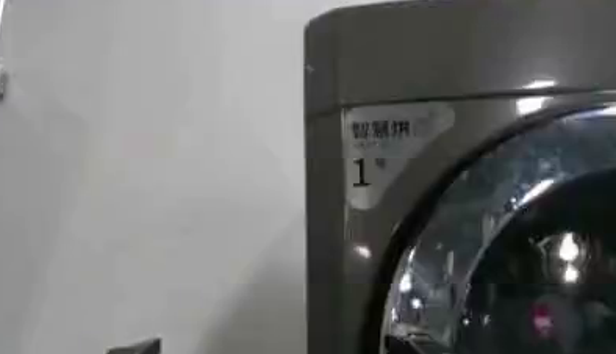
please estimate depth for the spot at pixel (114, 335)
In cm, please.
136.8
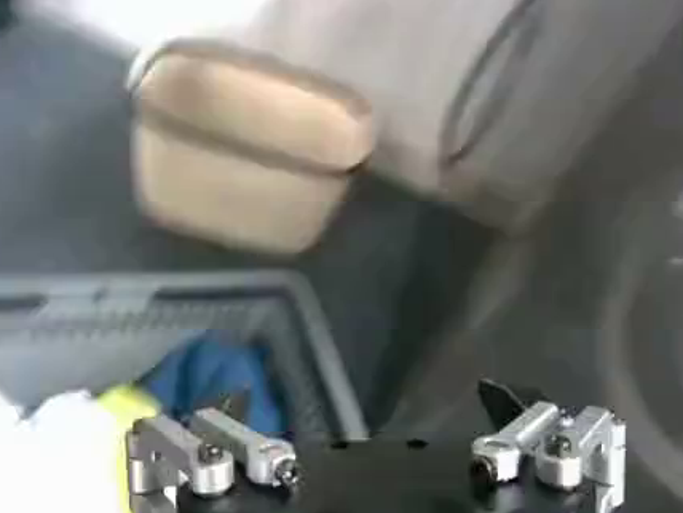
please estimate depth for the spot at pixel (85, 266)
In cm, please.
80.4
